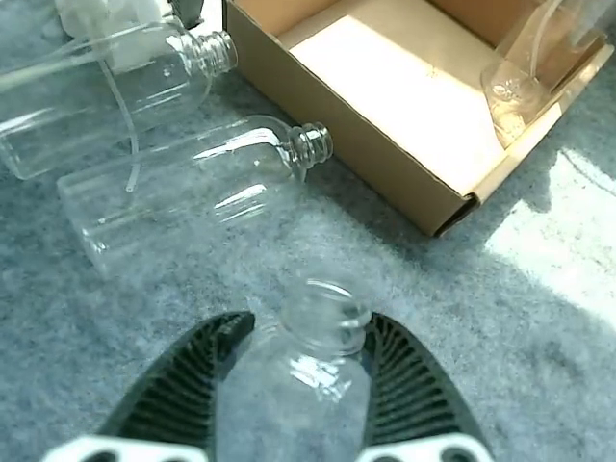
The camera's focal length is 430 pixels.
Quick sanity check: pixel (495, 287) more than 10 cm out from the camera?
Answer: yes
